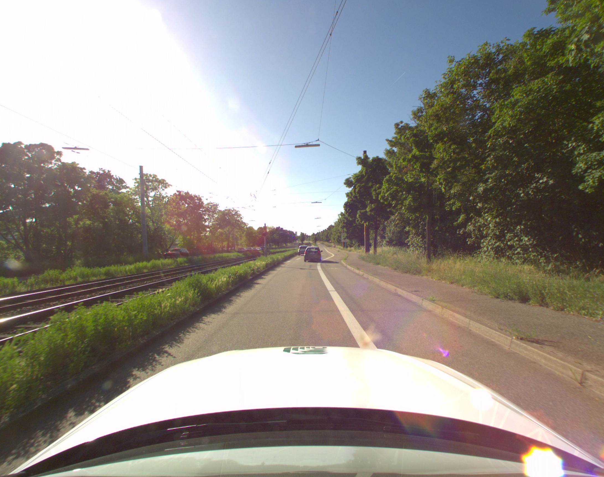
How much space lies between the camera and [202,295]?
24.0ft

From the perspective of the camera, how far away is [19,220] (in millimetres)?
24272

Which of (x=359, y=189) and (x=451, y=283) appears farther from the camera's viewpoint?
(x=359, y=189)

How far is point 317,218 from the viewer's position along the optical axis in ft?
220

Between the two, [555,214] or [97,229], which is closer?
[555,214]

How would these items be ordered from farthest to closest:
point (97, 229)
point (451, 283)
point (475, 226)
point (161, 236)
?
point (161, 236)
point (97, 229)
point (475, 226)
point (451, 283)

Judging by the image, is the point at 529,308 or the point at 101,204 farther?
the point at 101,204

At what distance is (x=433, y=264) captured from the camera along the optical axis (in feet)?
40.8

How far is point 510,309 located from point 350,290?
4.46 m

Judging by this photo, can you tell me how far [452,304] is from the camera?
6168 mm

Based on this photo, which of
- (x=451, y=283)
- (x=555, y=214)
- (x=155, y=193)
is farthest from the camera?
(x=155, y=193)

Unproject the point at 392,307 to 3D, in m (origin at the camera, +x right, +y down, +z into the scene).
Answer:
(2.28, 1.71, 6.69)

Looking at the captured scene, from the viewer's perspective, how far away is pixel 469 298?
22.1ft

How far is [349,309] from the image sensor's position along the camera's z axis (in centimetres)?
642

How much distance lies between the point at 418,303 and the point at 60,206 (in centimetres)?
2918

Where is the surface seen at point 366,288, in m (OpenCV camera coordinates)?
(2.32, 1.79, 9.60)

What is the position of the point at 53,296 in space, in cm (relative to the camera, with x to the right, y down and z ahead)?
(-871, 202, 929)

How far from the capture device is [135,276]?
14.7m

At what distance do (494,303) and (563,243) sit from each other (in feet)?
25.6

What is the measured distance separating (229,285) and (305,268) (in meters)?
9.41

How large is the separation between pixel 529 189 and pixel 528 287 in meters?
6.83

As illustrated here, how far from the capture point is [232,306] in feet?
23.0

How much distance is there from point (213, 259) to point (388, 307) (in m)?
25.7
